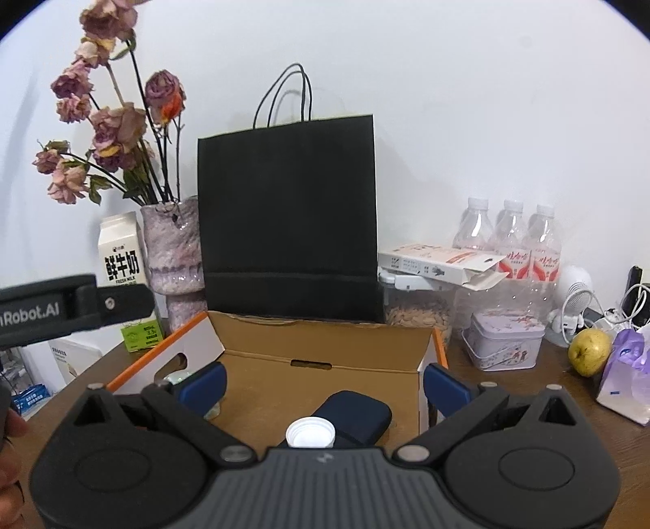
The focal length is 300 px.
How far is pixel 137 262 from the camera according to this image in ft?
1.387

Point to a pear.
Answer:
[589,352]

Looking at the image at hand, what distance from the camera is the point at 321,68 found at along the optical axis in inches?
15.57

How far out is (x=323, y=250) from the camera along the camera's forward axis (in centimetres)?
38.4

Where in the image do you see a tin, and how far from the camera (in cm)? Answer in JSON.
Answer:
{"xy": [506, 340], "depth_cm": 35.4}

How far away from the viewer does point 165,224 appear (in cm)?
40.4

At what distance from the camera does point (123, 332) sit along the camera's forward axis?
438 millimetres

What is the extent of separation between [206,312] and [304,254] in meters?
0.176

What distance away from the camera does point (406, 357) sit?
1.254 ft

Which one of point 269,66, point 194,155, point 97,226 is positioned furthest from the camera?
point 97,226

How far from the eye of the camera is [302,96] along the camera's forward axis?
41.7 centimetres

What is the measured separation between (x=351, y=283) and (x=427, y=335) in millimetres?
119

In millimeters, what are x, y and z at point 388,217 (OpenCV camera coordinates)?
(99, -121, 468)

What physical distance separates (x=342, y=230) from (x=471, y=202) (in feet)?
0.698

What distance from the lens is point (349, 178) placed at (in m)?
0.342

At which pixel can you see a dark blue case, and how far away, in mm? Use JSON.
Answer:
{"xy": [358, 415], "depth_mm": 286}

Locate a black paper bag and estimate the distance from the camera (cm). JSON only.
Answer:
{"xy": [289, 220], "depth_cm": 38.2}

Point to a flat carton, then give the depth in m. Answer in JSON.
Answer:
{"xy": [443, 263], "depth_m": 0.344}

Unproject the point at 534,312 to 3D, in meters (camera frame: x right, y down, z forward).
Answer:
(0.343, 0.032, 0.414)

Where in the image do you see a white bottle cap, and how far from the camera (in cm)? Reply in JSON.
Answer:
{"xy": [311, 433], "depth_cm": 23.4}

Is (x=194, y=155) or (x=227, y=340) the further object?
(x=194, y=155)

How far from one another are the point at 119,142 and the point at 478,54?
0.562 metres

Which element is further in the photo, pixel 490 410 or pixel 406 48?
pixel 406 48
